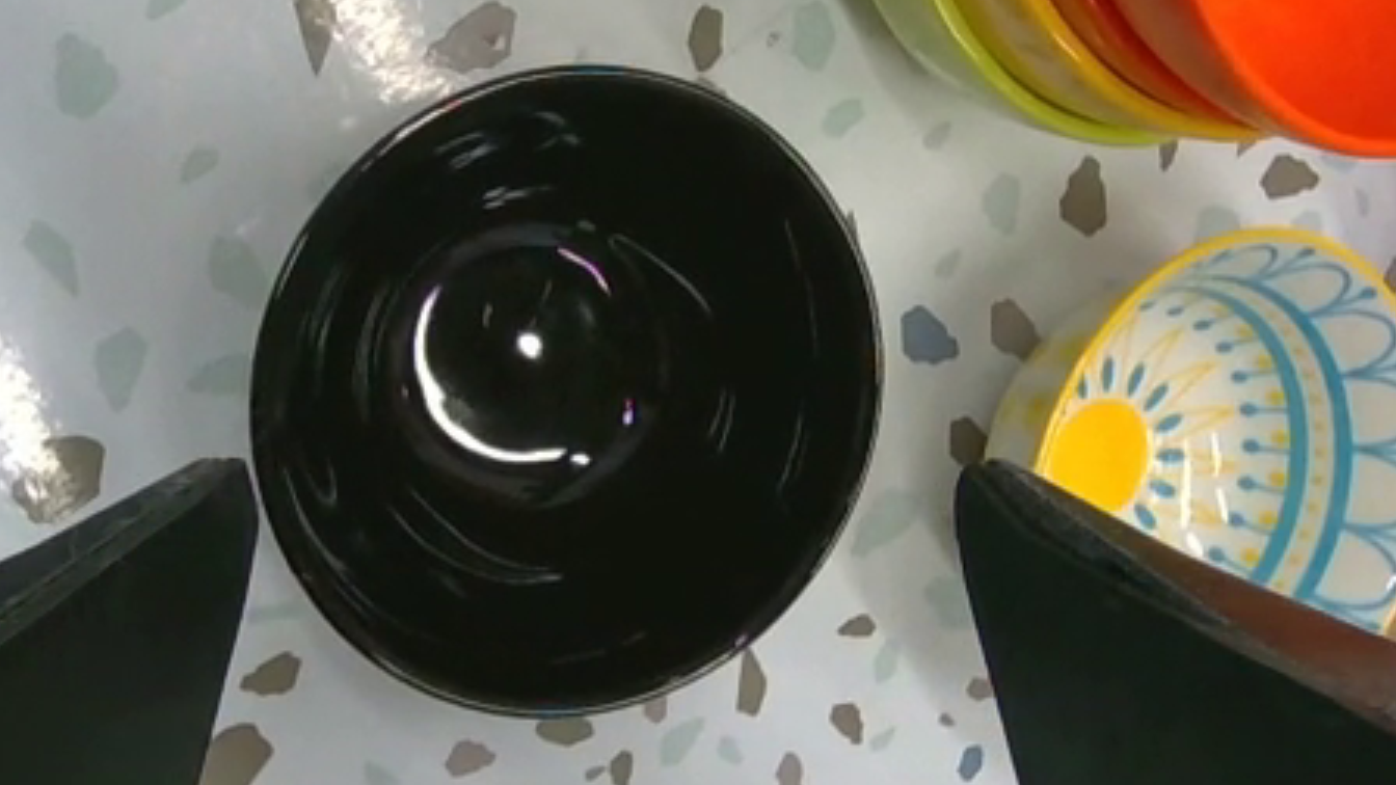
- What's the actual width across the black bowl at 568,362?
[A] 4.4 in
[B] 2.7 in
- A
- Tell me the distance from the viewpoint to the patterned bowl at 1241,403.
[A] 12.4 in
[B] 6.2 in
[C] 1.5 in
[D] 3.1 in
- A
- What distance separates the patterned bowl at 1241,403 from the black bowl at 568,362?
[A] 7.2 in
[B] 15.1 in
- A
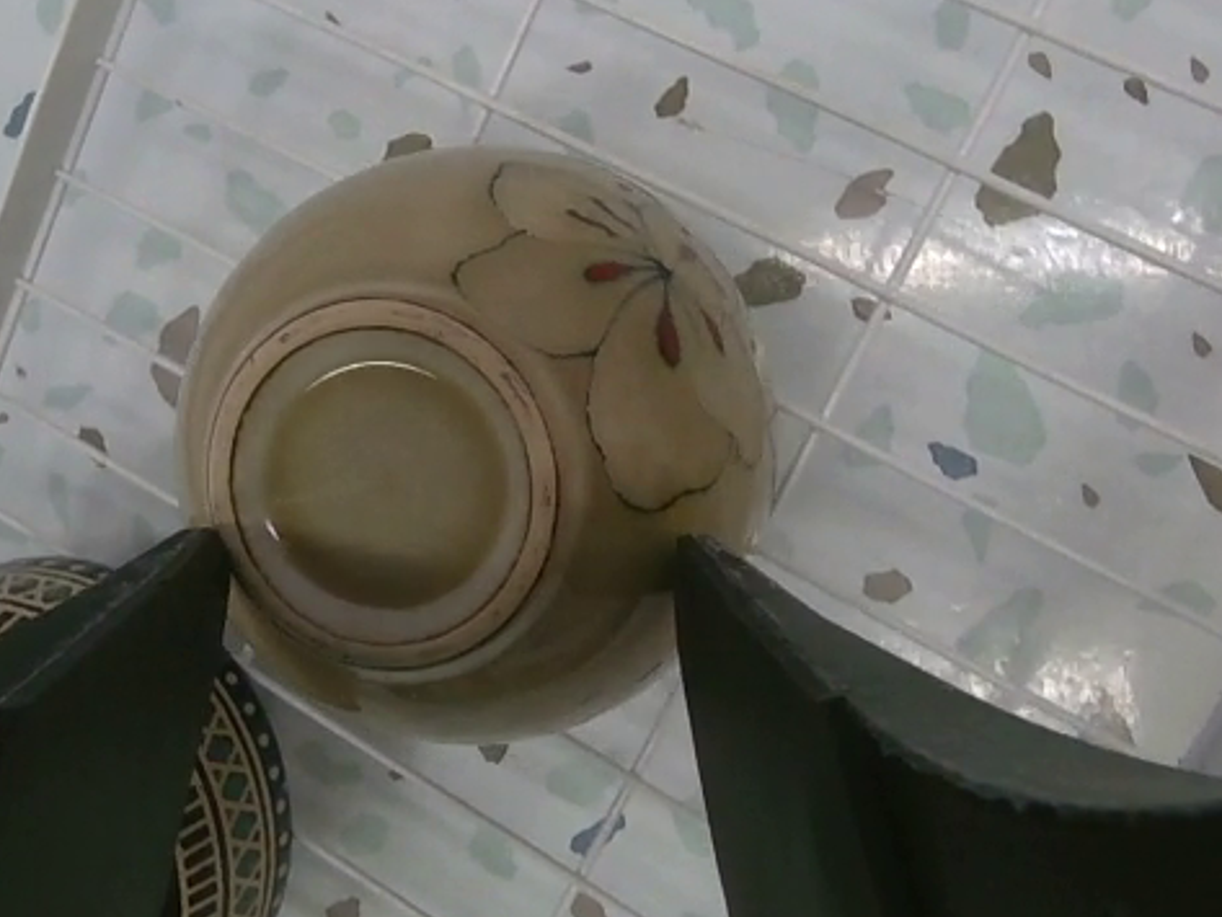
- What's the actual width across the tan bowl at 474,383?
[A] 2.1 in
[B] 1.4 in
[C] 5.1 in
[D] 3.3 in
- D
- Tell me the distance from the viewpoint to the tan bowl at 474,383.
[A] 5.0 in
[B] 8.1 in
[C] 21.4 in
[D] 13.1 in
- A
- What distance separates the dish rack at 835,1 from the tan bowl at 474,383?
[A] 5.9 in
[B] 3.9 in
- A
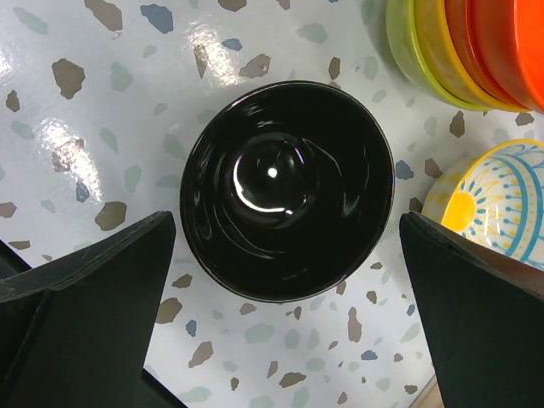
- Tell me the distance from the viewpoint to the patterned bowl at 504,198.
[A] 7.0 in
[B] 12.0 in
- B
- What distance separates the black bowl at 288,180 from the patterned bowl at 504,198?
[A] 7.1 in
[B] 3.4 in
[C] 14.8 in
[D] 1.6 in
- A
